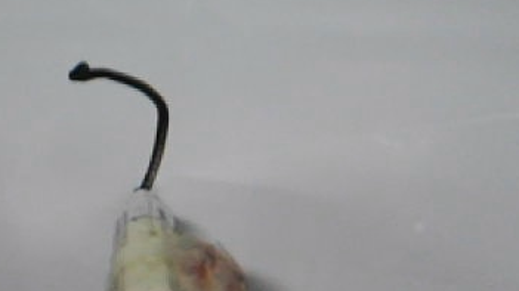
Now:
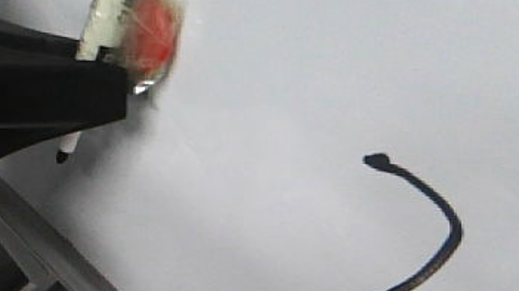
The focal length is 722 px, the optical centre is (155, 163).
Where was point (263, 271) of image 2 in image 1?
[13, 234]
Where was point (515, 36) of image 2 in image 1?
out of view
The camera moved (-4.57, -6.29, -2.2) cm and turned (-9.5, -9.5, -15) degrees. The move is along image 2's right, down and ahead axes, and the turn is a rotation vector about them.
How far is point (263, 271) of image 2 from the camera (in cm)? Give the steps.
Match in image 1: (13, 234)
Lens distortion: small
Corrected for the turn = (13, 234) rotated by (9.5, 9.5, 15) degrees = (136, 92)
Parallax in y = 92 - 271 = -179 px
Pixels from centre = 92 - 163 = -71 px
Depth = (focal length × move down - pixels from centre × move ahead) / parallax = (722 × (-6.29) - (-71) × (-2.2)) / (-179) = (-4541.38 - 156.2) / (-179) = -4697.58 / (-179) = 26.2 cm
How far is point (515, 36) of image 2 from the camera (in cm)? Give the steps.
Match in image 1: out of view, so can't triangulate
Depth ≈ 18.2 cm
